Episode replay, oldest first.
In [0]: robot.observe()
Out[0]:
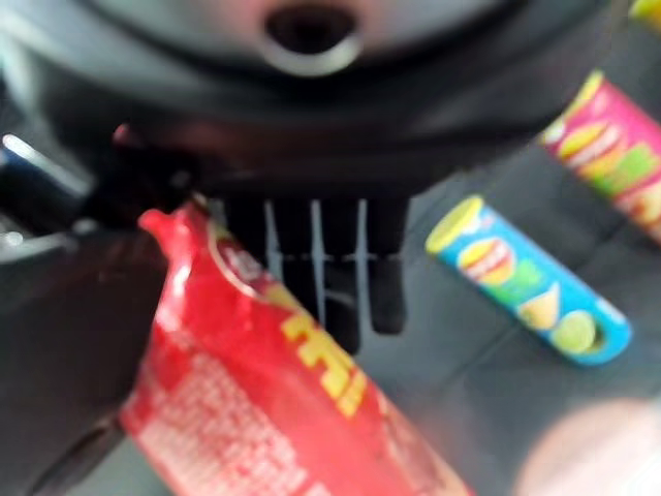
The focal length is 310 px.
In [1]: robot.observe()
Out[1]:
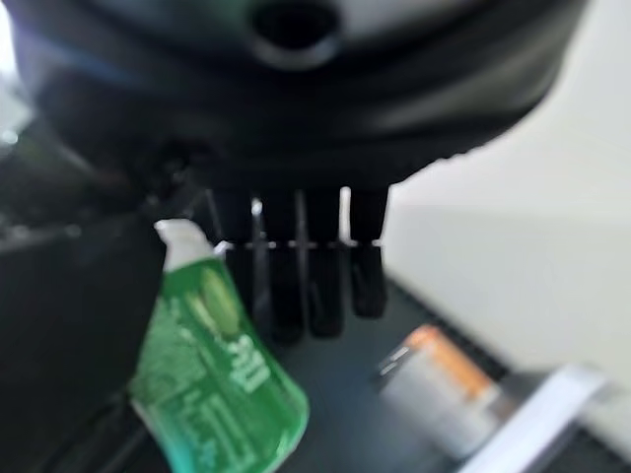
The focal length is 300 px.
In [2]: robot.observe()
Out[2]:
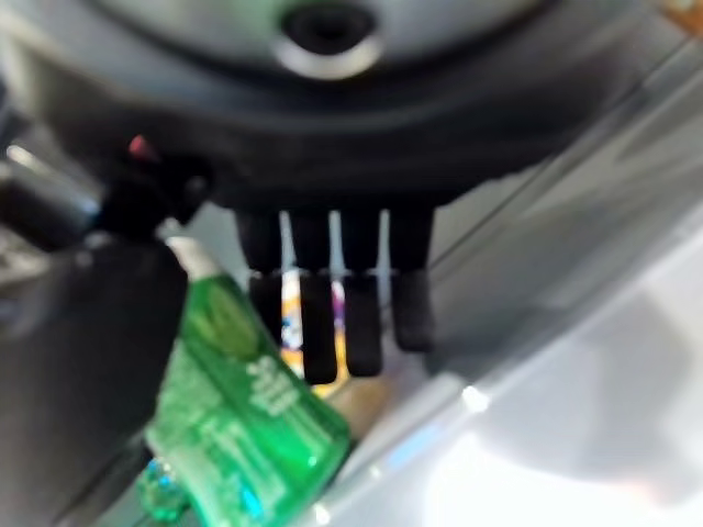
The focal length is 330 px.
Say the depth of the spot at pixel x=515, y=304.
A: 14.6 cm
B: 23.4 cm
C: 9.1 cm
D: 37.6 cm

C

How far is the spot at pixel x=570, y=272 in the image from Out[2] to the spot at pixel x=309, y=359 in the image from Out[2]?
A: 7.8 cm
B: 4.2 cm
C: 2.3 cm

A

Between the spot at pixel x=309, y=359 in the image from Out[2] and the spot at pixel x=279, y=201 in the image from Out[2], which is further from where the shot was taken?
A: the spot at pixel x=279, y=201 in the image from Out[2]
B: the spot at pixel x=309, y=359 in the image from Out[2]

B

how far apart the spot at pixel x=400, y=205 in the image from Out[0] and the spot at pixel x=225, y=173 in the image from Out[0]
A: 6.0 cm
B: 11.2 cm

A

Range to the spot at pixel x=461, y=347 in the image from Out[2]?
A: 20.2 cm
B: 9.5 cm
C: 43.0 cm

B

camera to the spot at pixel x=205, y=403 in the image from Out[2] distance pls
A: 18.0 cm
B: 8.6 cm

B

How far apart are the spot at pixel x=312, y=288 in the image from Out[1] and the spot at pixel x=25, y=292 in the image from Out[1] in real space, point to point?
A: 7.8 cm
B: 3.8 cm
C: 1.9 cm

A

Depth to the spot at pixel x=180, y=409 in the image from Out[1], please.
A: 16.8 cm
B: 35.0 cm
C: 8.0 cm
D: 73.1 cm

C

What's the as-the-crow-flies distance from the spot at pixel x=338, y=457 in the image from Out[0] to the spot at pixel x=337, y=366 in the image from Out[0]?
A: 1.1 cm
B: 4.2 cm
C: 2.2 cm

C

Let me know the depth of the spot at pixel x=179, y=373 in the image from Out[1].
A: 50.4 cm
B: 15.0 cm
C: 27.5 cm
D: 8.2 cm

D

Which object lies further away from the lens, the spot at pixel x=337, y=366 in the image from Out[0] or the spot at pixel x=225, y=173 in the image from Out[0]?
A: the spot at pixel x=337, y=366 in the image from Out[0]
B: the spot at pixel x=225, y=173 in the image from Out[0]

A

